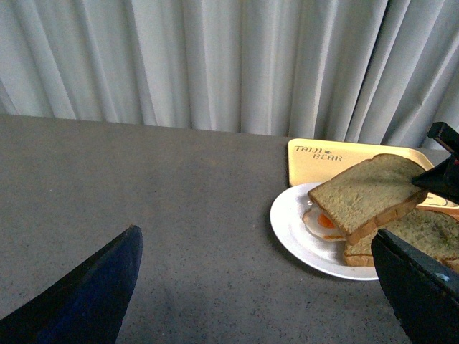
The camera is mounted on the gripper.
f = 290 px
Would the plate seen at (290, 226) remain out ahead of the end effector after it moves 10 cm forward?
Yes

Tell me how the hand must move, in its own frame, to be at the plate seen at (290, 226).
83 mm right, then 213 mm down, then 258 mm forward

